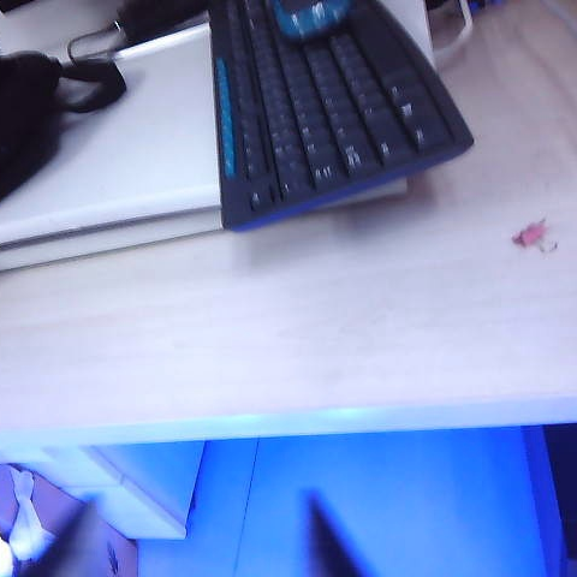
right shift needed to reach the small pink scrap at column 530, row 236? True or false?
True.
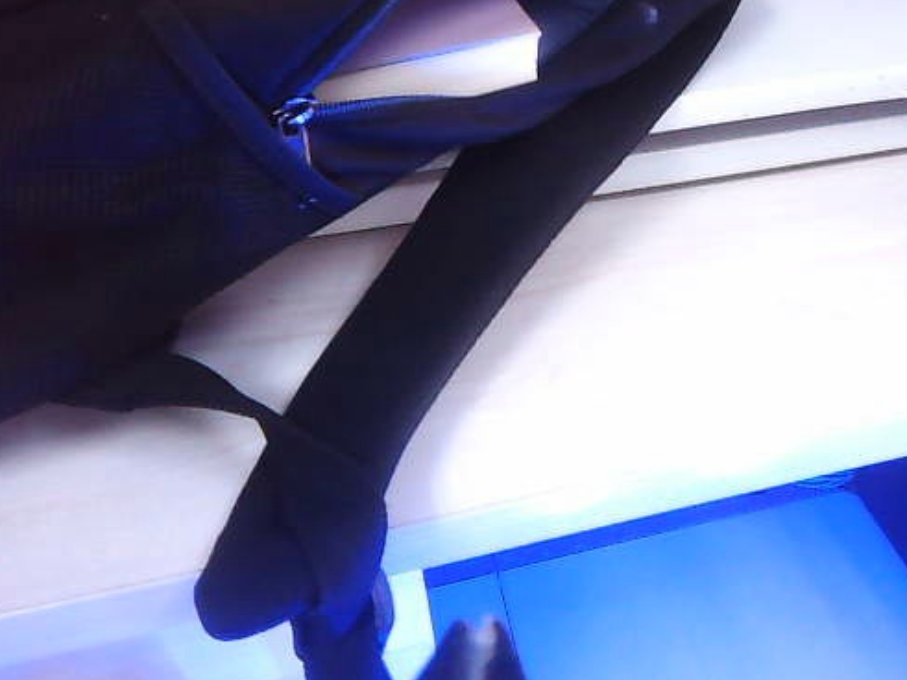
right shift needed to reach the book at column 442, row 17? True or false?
False.
